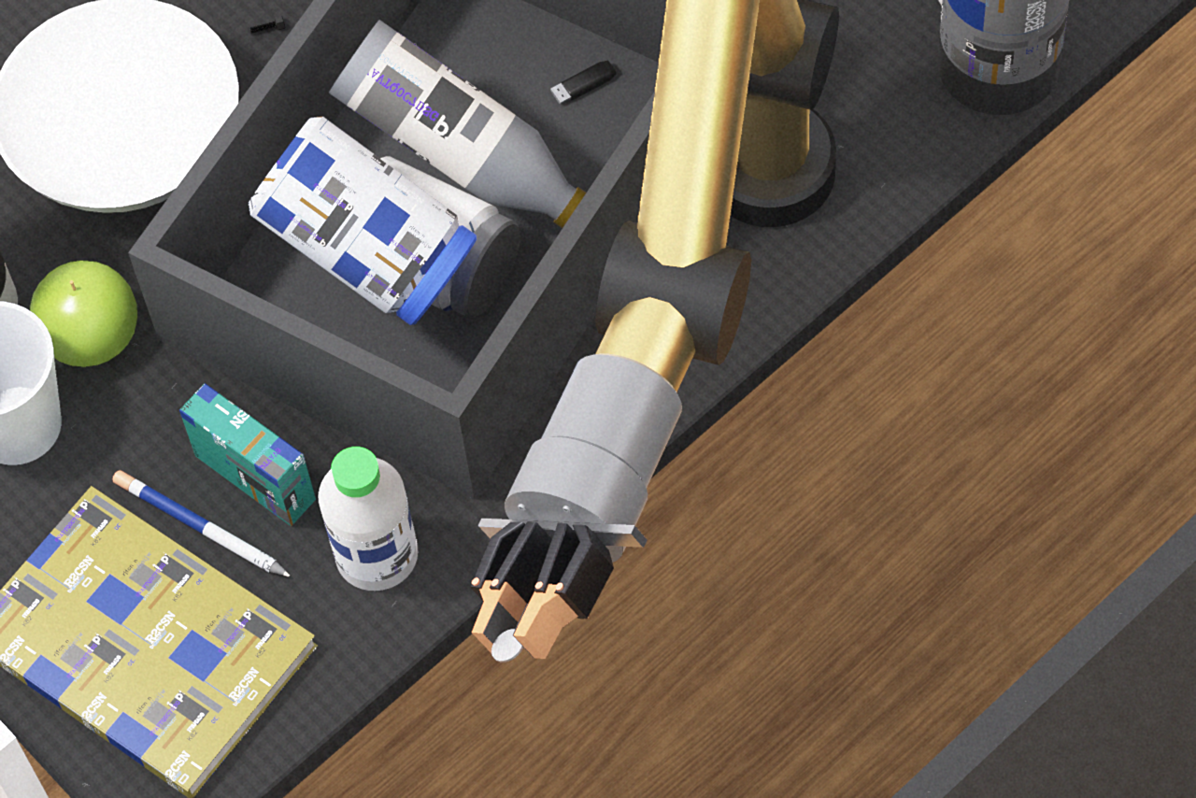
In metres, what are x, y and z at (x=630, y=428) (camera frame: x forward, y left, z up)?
(1.916, -0.019, -0.017)

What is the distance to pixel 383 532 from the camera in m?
2.134

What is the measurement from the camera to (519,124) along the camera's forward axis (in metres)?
2.261

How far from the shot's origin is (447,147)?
2248 mm

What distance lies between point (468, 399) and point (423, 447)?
0.273 ft

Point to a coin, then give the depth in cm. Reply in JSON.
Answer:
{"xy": [505, 647], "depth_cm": 187.8}

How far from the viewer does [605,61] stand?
93.78 inches

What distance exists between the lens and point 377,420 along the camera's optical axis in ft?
7.250

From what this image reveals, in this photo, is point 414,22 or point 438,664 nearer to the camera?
point 414,22

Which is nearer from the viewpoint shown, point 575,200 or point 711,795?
point 575,200

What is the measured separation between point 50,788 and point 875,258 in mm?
1013

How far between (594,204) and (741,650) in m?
0.833

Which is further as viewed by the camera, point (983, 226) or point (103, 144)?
point (983, 226)

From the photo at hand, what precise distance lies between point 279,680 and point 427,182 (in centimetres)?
36.1

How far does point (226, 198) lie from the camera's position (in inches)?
89.37

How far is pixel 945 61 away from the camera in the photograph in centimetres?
234.6

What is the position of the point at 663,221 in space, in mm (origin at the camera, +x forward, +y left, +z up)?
(1961, -39, 106)

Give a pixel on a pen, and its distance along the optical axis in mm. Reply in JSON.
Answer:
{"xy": [198, 523], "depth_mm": 2225}

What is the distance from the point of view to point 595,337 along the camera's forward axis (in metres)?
2.288
